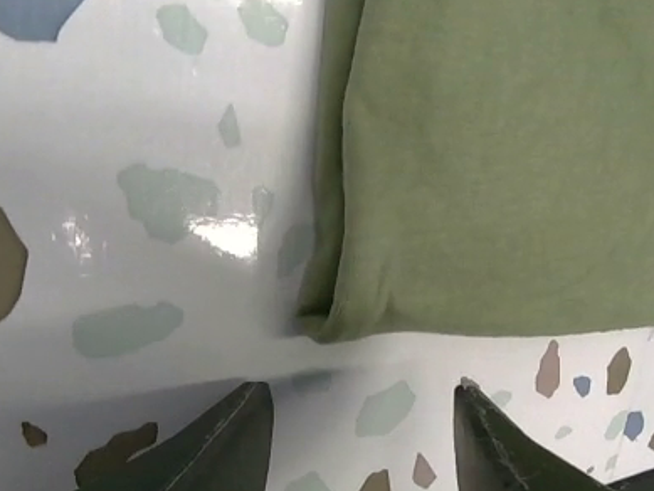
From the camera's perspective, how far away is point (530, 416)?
20.6cm

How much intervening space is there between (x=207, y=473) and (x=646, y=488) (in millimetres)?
232

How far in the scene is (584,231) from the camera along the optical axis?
0.178 meters

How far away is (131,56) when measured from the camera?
0.401ft

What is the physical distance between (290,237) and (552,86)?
3.16 inches

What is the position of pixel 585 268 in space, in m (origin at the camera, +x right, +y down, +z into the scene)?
(0.074, 0.006, 0.181)

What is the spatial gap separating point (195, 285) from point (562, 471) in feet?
0.267

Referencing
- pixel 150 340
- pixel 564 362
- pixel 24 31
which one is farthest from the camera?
pixel 564 362

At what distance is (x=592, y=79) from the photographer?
0.575 ft

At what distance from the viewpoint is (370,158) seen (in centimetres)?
14.4

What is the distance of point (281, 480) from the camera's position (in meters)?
0.160

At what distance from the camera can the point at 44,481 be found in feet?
0.432

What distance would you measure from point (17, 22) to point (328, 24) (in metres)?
0.057

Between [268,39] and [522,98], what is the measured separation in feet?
0.219

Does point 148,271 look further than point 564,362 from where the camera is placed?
No

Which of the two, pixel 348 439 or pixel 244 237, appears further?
pixel 348 439

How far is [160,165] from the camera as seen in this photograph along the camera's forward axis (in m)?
0.129

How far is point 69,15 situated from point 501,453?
10.0 centimetres

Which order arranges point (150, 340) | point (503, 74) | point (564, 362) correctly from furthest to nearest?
1. point (564, 362)
2. point (503, 74)
3. point (150, 340)

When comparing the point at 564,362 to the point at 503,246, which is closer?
the point at 503,246

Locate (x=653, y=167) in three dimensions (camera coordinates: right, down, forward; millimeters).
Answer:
(98, -24, 191)

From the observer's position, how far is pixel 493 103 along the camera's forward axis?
15.9cm

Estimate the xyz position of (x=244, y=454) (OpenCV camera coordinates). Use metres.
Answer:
(-0.015, 0.039, 0.120)
